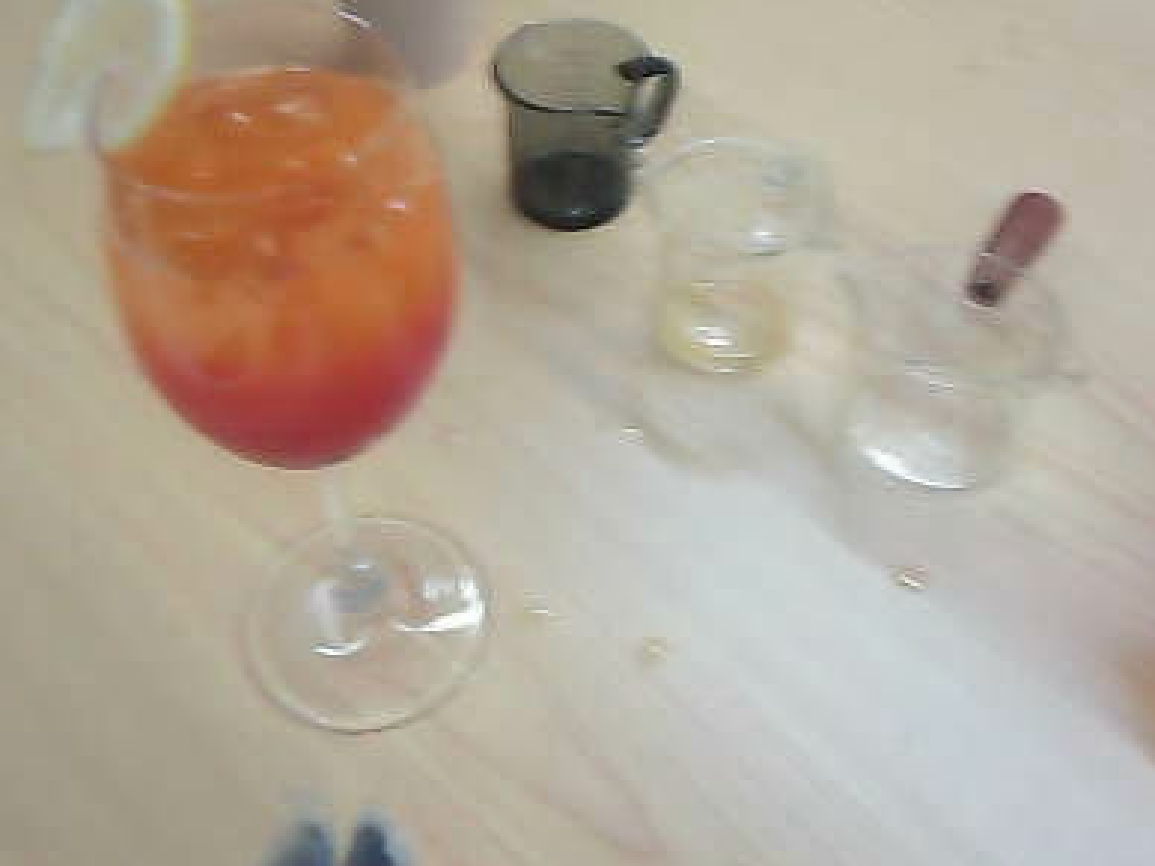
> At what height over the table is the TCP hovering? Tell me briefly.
To bring its tips level with the table, the hand must descend 27.1 cm.
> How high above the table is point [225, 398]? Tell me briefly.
Point [225, 398] is 15.5 cm above the table.
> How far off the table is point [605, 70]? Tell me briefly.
Point [605, 70] is 4.3 cm above the table.
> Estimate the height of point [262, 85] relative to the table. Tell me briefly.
Point [262, 85] is 18.4 cm above the table.
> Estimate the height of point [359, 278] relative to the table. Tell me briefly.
Point [359, 278] is 17.9 cm above the table.
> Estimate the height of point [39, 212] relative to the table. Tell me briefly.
Point [39, 212] is 0.0 cm above the table.
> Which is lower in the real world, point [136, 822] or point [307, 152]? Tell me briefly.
Of point [136, 822] and point [307, 152], point [136, 822] is lower.
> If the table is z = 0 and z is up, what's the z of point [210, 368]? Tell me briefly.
Relative to the table, the height of point [210, 368] is 16.3 cm.
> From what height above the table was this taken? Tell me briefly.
The lens's height over the table is 36.5 cm.
